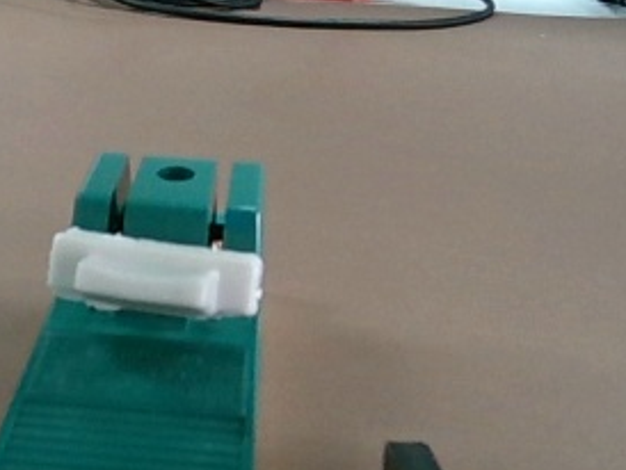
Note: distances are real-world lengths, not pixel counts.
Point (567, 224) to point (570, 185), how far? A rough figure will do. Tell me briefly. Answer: I'd say 4 centimeters.
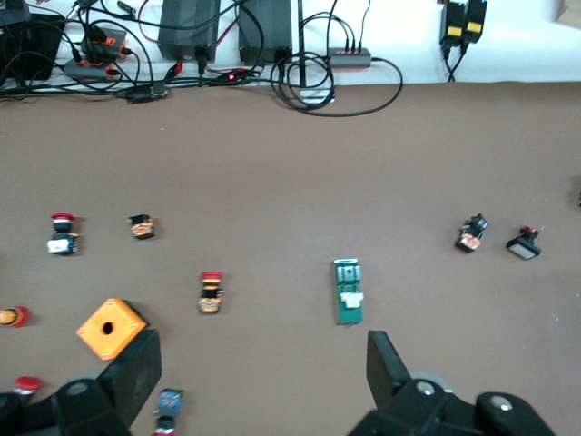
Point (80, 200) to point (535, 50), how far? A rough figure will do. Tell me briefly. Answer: I'd say 111 centimeters.
